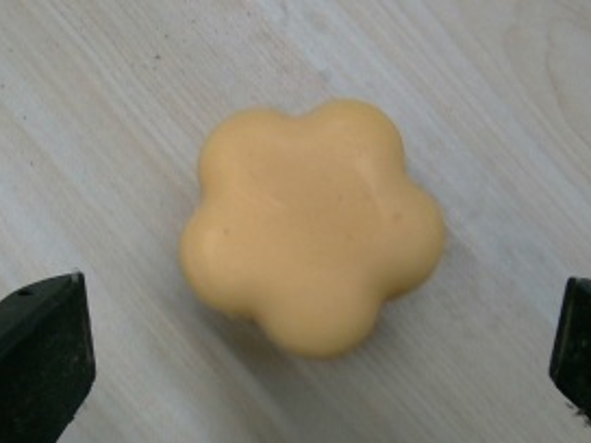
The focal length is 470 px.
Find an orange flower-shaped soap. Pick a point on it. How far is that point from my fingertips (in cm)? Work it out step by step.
Where the fingertips would meet: at (314, 287), depth ≈ 11.2 cm
Orange flower-shaped soap: at (313, 233), depth ≈ 10.8 cm
Forward = object depth − fingertip depth = 10.8 − 11.2 = -0.4 cm
Right of the fingertips ≈ 0.0 cm
Down from the fingertips ≈ -1.3 cm
Straight-line distance = √(forward² + right² + down²) = √((-0.4)² + 0.0² + (-1.3)²) = 1.4 cm
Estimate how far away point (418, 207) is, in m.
0.11
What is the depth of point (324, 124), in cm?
11.5
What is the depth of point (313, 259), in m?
0.11
